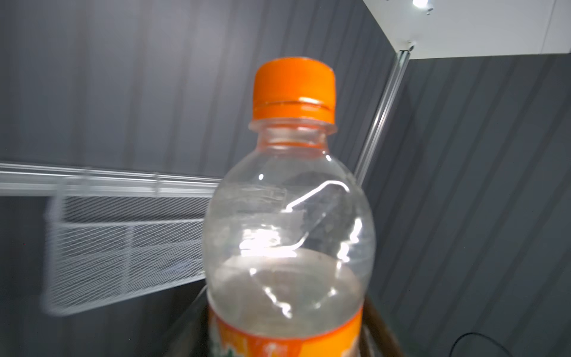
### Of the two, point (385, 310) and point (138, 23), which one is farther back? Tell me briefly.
That's point (385, 310).

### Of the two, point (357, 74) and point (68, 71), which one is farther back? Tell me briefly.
That's point (357, 74).

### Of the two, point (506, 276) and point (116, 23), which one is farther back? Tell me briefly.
That's point (506, 276).

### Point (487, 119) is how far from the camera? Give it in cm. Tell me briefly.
Somewhere near 53.0 cm.

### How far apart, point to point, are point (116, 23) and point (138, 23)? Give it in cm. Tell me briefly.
2.4 cm or so.

